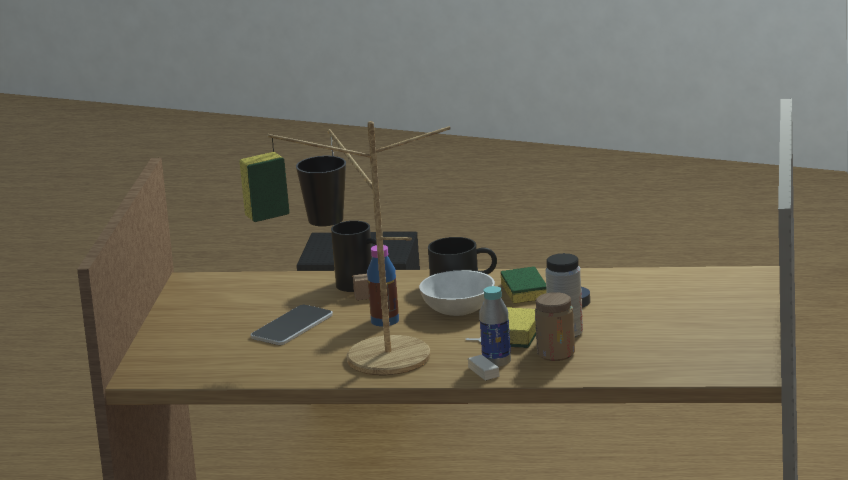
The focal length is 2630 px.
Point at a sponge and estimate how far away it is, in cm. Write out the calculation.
Location: (264, 186)
Endpoints: (261, 155), (267, 218)
Apparent size = sqrt((267 - 261)^2 + (218 - 155)^2) = 63 px
Physical size: about 10.6 cm
Depth = focal length * physical size / apparent size = 2630 * 10.6 / 63 = 442.5 cm
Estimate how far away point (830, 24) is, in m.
7.714
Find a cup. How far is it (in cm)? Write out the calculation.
Location: (323, 188)
Endpoints: (321, 156), (321, 225)
Apparent size = 225 - 156 = 69 px
Physical size: about 12.6 cm
Depth = focal length * physical size / apparent size = 2630 * 12.6 / 69 = 480.3 cm
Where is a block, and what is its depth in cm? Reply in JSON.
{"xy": [483, 367], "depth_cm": 448.7}
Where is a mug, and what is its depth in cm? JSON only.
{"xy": [351, 252], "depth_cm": 486.0}
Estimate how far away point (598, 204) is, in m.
7.741
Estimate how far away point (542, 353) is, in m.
4.538
